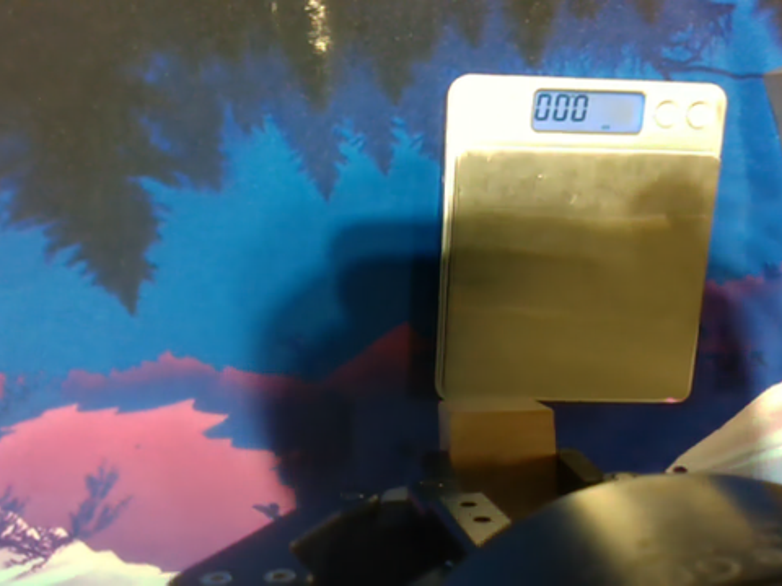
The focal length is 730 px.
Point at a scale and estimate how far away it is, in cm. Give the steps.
Position in the image: (585, 155)
Opposite edges: (574, 401), (587, 81)
Apparent span = sqrt((587 - 574)^2 + (401 - 81)^2) = 320 px
Real span: about 12.6 cm
Depth = focal length * real span / apparent span = 730 * 12.6 / 320 = 28.7 cm
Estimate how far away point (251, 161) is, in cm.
28.1
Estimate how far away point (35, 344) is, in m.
0.291
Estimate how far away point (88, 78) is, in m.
0.270
